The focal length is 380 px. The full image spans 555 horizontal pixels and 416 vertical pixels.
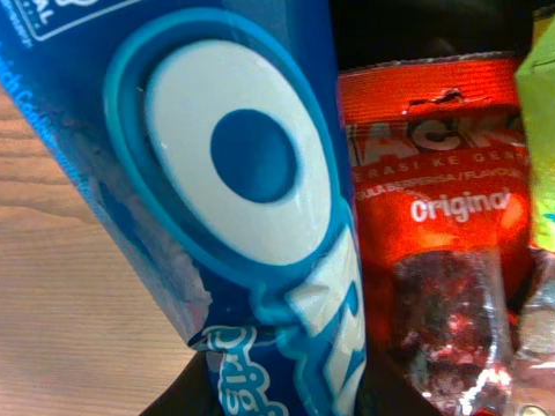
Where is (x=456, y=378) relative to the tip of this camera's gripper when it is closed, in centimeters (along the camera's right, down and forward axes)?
(4.8, 1.4, 0.9)

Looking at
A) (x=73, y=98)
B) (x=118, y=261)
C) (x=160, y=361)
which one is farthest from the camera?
(x=160, y=361)

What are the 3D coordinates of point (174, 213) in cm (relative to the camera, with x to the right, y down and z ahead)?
(-1.5, 0.1, 5.6)

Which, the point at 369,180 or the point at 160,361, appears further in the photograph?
the point at 160,361

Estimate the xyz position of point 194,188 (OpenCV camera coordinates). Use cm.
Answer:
(-1.2, -0.3, 5.5)

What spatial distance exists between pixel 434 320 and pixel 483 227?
0.030 meters

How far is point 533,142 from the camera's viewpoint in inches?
2.84

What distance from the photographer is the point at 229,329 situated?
61 mm

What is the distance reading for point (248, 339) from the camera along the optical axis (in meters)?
0.060

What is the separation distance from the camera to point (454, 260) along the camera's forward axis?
0.103 meters

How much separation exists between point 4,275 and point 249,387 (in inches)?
9.57

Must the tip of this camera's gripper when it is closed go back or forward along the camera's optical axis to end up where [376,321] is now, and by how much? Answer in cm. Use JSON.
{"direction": "forward", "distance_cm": 1.9}

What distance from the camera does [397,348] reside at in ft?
0.365

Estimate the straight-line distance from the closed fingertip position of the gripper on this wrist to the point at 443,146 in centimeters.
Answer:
6.9

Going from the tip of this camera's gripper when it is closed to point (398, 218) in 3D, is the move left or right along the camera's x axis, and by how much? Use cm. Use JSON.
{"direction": "right", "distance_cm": 3.2}

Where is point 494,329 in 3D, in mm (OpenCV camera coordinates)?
(59, 33, 100)

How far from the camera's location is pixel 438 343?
10.6 centimetres

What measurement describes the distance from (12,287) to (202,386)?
231 mm

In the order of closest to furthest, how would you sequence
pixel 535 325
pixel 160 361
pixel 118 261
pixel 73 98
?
pixel 73 98
pixel 535 325
pixel 118 261
pixel 160 361

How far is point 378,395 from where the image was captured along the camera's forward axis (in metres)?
0.065

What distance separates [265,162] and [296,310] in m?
0.024

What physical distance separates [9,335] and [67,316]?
0.187 ft

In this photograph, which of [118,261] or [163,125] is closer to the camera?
[163,125]

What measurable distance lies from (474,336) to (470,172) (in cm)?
4.6

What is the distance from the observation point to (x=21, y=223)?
0.218 metres

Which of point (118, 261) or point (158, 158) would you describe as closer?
point (158, 158)

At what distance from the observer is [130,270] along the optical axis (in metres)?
0.215
